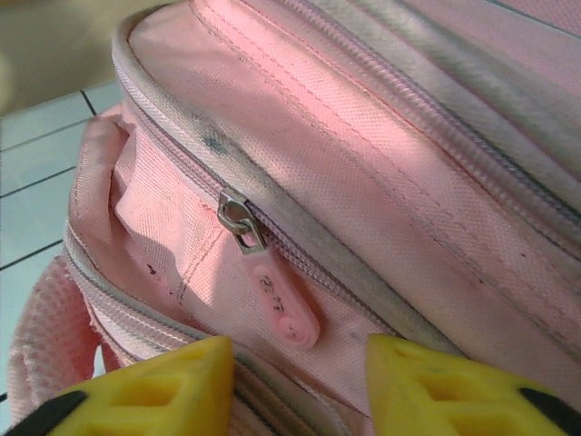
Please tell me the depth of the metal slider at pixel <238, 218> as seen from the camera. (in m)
0.090 meters, roughly.
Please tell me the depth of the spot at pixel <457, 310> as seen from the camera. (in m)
0.082 meters, roughly.
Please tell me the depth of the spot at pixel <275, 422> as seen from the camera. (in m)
0.089 meters, roughly.
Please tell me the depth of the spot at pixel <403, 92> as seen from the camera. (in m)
0.088 meters, roughly.
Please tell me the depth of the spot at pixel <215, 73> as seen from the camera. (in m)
0.110 meters, roughly.
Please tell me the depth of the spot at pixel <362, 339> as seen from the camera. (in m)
0.088 meters, roughly.
